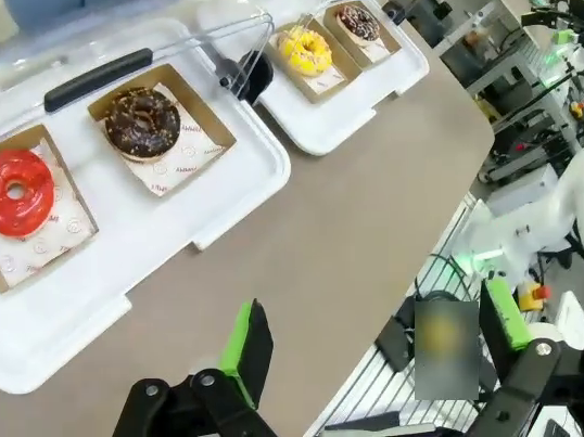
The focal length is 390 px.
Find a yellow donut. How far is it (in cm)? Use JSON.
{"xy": [305, 49], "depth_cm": 62.7}
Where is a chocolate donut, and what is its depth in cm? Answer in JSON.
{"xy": [143, 121], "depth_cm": 42.3}
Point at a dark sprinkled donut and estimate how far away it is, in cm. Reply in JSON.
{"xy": [355, 18], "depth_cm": 72.8}
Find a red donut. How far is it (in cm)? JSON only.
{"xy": [15, 217], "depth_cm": 29.3}
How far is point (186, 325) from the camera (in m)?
0.388
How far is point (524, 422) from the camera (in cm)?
6.6
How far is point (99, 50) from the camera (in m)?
0.251
